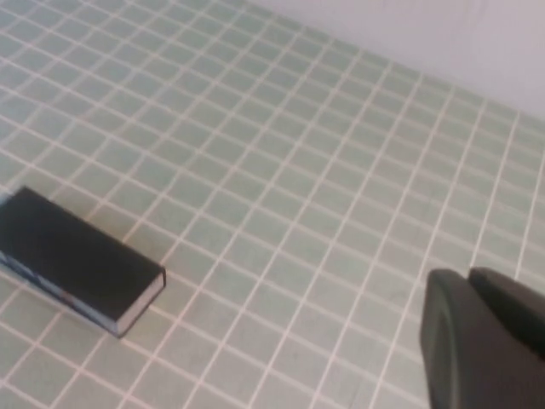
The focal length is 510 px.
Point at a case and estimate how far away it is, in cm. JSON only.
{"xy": [72, 256], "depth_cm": 48.0}
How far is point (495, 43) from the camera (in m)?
0.68
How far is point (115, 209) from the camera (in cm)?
56.3
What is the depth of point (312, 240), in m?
0.57
